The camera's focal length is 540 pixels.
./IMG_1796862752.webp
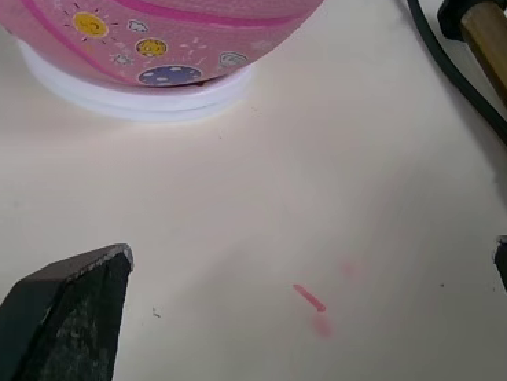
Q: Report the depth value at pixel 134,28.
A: The depth of pixel 134,28 is 17.9cm.
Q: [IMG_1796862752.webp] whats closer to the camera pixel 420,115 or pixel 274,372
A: Out of pixel 420,115 and pixel 274,372, closest to the camera is pixel 274,372.
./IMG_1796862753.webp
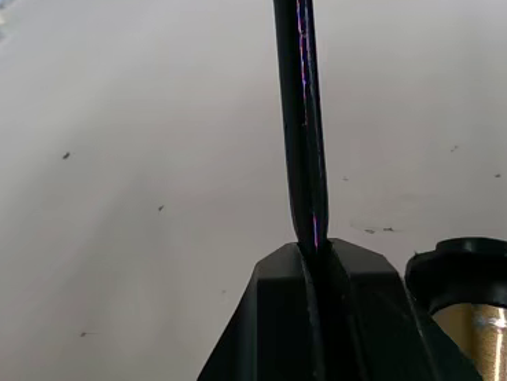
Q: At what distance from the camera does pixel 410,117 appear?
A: The z-distance from the camera to pixel 410,117 is 28.5cm.
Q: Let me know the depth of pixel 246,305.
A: The camera is separated from pixel 246,305 by 7.4cm.
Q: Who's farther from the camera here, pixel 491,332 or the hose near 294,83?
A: Comparing pixel 491,332 with the hose near 294,83, the object at greater depth is pixel 491,332.
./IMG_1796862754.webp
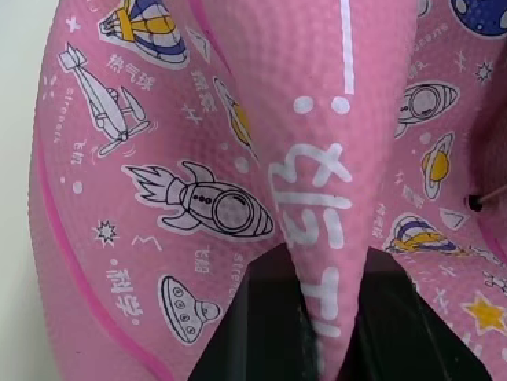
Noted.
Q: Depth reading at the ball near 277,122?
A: Relative to the camera, the ball near 277,122 sits at a depth of 6.5cm.
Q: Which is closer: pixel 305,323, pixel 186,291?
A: Between pixel 305,323 and pixel 186,291, the lens is nearest to pixel 305,323.
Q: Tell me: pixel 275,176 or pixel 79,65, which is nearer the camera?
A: From the camera's viewpoint, the closer of pixel 275,176 and pixel 79,65 is pixel 275,176.
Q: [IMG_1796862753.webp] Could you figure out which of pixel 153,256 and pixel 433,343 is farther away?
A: Ranking pixel 153,256 and pixel 433,343 by depth, the farther comes out as pixel 153,256.
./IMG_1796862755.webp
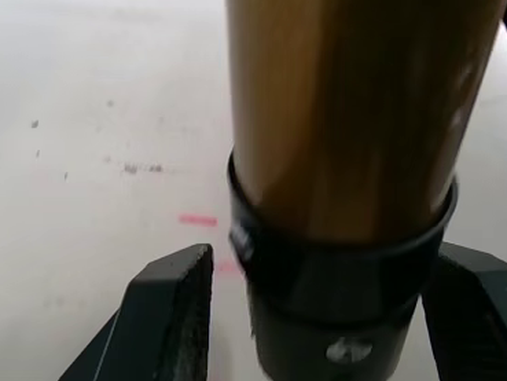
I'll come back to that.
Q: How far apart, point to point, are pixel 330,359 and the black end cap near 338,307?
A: Taking depth into account, pixel 330,359 and the black end cap near 338,307 are 1.2cm apart.
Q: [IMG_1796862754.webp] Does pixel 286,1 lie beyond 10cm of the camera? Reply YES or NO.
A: NO.
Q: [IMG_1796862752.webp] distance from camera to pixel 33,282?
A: Measured from the camera, pixel 33,282 is 7.5cm away.
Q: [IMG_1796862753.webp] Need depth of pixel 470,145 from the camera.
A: Seen from the camera, pixel 470,145 lies at a depth of 25.8cm.
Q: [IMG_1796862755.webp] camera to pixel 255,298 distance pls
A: Relative to the camera, pixel 255,298 sits at a depth of 7.8cm.
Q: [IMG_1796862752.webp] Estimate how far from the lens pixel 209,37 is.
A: Along the camera's viewing axis, pixel 209,37 is 19.2cm out.
